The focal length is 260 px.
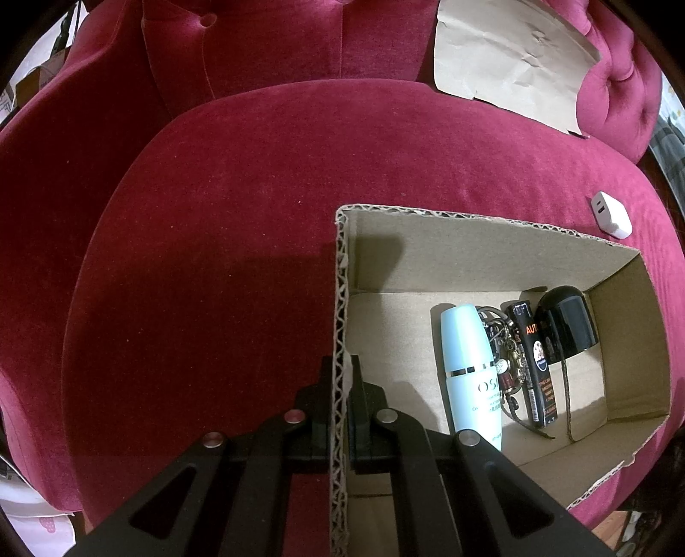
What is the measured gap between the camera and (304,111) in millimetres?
222

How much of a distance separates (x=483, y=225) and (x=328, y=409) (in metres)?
0.087

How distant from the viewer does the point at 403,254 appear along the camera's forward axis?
0.359 ft

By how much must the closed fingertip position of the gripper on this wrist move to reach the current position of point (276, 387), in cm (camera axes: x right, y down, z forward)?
(-3.2, 1.2, -0.2)

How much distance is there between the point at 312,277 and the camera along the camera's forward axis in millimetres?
151

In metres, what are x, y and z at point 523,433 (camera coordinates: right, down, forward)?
(0.109, 0.081, 0.112)

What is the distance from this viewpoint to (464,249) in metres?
0.104

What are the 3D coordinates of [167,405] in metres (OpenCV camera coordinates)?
(-0.102, 0.065, 0.123)

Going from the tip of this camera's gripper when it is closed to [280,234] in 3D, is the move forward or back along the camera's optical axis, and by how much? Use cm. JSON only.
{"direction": "forward", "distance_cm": 3.2}

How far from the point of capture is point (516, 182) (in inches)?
7.20

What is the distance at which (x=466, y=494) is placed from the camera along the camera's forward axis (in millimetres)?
50

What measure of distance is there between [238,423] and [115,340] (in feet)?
0.379

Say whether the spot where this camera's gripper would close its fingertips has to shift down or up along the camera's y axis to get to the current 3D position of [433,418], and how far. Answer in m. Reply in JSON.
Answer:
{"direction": "down", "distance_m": 0.028}

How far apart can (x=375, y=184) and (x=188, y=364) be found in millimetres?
173

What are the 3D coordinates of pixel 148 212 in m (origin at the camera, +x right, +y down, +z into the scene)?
(-0.168, -0.075, 0.180)

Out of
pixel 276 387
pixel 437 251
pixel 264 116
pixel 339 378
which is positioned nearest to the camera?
pixel 339 378

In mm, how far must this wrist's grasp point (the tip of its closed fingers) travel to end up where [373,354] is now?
19

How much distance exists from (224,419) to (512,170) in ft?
0.985

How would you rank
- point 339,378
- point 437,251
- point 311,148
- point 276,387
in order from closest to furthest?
point 339,378 → point 437,251 → point 276,387 → point 311,148

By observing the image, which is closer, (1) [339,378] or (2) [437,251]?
(1) [339,378]

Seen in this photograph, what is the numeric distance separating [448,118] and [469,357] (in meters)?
0.250

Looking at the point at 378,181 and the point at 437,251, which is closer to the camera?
the point at 437,251

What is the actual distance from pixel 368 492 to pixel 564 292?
156 mm

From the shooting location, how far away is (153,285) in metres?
0.153

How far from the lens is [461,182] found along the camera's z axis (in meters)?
0.180

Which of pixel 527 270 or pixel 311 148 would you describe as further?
pixel 311 148

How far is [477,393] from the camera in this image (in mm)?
106
